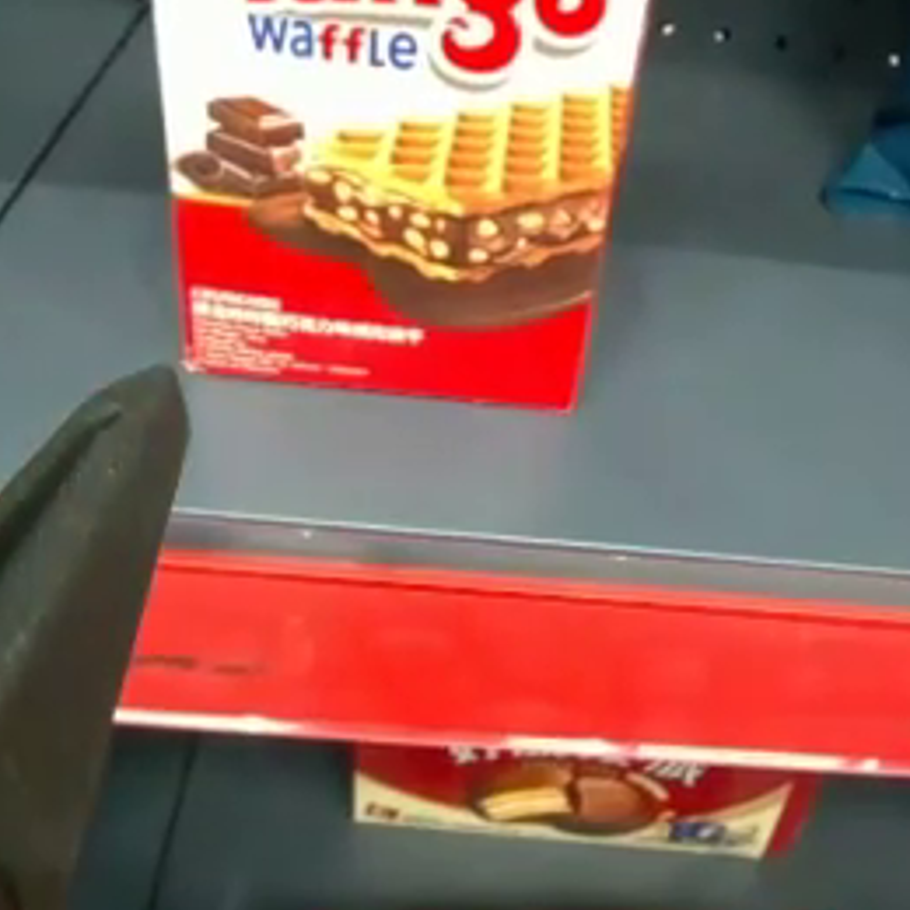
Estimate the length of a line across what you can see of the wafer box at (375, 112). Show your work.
True span ≈ 9.6 cm
Opposite edges: (162, 112), (631, 112)
Apparent span = 631 - 162 = 469 px
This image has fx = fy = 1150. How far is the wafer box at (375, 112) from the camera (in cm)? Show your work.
Depth = focal length × true span / apparent span = 1150 × 9.6 / 469 = 23.5 cm
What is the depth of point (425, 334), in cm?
27.1
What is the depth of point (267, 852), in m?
0.667
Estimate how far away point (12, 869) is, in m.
0.081
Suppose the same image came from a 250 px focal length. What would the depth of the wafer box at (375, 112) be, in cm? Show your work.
Depth = focal length × true span / apparent span = 250 × 9.6 / 469 = 5.1 cm
